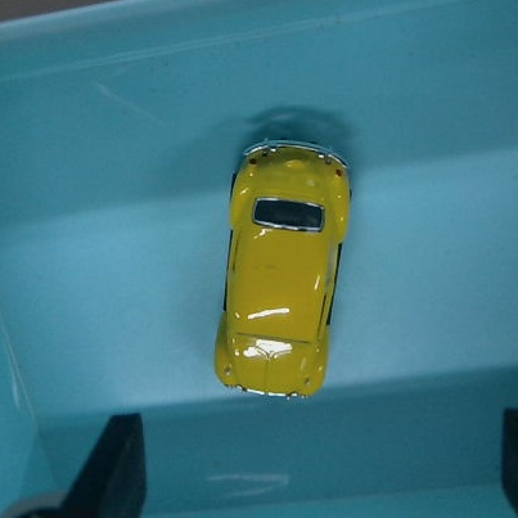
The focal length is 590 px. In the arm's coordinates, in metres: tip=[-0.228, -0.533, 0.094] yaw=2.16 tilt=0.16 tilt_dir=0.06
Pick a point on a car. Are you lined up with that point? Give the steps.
Car: at (291, 193)
Going straight down, the gripper lands at: (322, 329)
Error right in the image ~ -0.010 m
Error up in the image ~ 0.051 m
Image right, in the arm's axes = (cos(yaw), sin(yaw)) = (cos(2.16), sin(2.16)) = (-0.556, 0.831)
Image up, in the arm's axes = (-sin(yaw), cos(yaw)) = (-0.831, -0.556)
Move = error right * image right + error up * image up = -0.010 * (-0.556, 0.831) + 0.051 * (-0.831, -0.556) = (-0.037, -0.037) m
Goal = tip + move = (-0.228, -0.533) + (-0.037, -0.037) = (-0.265, -0.570) m
Length of the move = sqrt((-0.037)**2 + (-0.037)**2) = 0.052 m
Lined up (within 0.02 m)? 0.052 >= 0.02, so no
